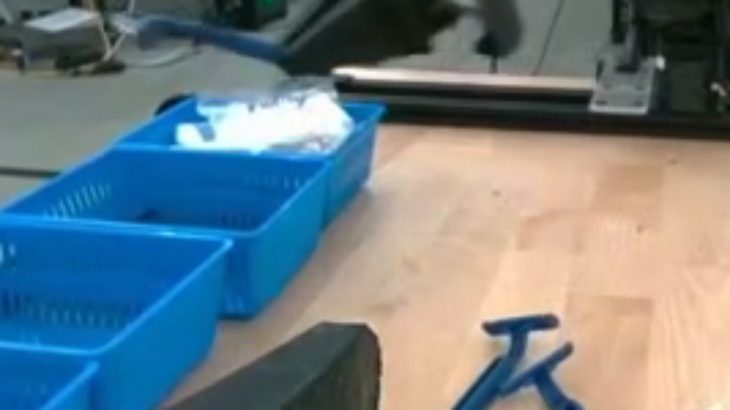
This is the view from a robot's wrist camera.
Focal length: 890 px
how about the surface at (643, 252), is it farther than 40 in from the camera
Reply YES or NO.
NO.

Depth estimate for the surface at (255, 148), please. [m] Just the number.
0.614

